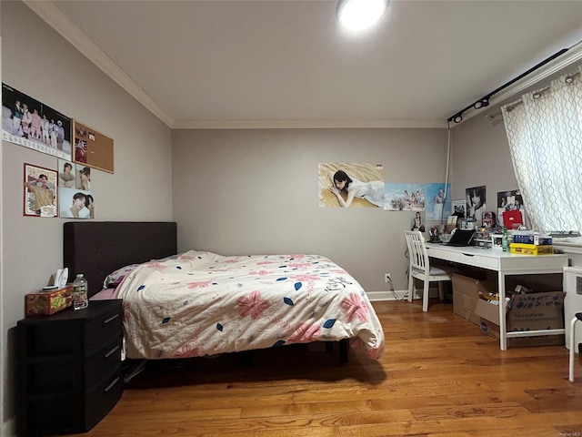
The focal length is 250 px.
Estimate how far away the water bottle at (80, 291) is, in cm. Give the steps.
Opposite edges: (80, 273), (80, 309)
Actual size ≈ 21.6 cm
Size in the image = 309 − 273 = 36 px
Distance from the camera = focal length × actual size / size in the image = 250 × 21.6 / 36 = 150.0 cm
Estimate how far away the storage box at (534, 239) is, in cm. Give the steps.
Opposite edges: (511, 236), (552, 239)
Actual size ≈ 36.4 cm
Size in the image = √((552 − 511)² + (239 − 236)²) = 41 px
Distance from the camera = focal length × actual size / size in the image = 250 × 36.4 / 41 = 222.0 cm
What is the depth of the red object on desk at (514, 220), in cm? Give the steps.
Opposite edges: (502, 219), (523, 219)
Actual size ≈ 21.7 cm
Size in the image = 523 − 502 = 21 px
Distance from the camera = focal length × actual size / size in the image = 250 × 21.7 / 21 = 258.3 cm
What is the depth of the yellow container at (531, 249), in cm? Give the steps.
Opposite edges: (509, 248), (553, 251)
Actual size ≈ 37.8 cm
Size in the image = √((553 − 509)² + (251 − 248)²) = 44 px
Distance from the camera = focal length × actual size / size in the image = 250 × 37.8 / 44 = 214.8 cm
